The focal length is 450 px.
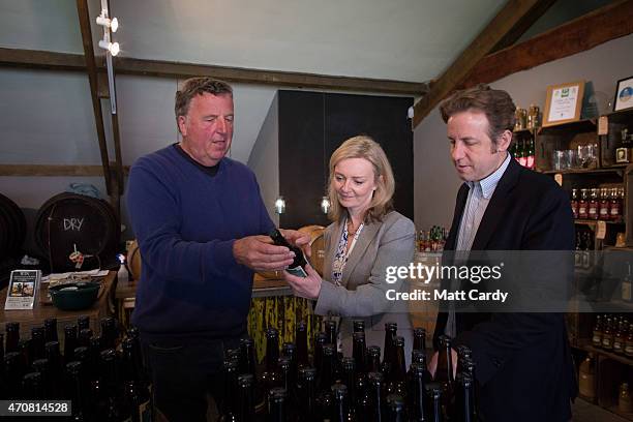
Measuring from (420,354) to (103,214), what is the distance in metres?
4.23

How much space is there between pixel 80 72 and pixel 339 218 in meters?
3.95

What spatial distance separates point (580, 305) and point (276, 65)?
12.4 ft

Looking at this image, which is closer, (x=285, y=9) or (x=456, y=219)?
(x=456, y=219)

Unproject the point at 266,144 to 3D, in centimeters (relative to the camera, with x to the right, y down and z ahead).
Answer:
(-66, -87, 585)

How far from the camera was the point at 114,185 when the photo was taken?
571 centimetres

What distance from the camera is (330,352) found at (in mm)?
1178

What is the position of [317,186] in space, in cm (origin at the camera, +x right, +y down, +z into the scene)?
(1, -30, 557)

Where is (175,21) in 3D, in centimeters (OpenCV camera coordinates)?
(-132, -177, 417)

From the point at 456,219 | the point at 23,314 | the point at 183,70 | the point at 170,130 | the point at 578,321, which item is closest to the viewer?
the point at 456,219

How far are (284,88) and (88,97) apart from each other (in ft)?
7.26

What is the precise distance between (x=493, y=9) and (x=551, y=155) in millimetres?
1727

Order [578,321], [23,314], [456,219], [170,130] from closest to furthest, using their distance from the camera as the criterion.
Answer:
[456,219] → [23,314] → [578,321] → [170,130]

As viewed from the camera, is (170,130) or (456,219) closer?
(456,219)

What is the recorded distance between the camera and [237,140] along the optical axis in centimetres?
602

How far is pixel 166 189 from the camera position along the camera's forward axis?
1.57 metres

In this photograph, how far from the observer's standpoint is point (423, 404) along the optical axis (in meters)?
1.04

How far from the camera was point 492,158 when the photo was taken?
5.24ft

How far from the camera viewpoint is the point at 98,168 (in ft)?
19.0

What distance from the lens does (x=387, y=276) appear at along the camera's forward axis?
5.56 ft

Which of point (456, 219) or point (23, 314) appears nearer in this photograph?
point (456, 219)

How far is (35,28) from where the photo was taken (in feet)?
13.3

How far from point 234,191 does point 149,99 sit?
3.91 metres
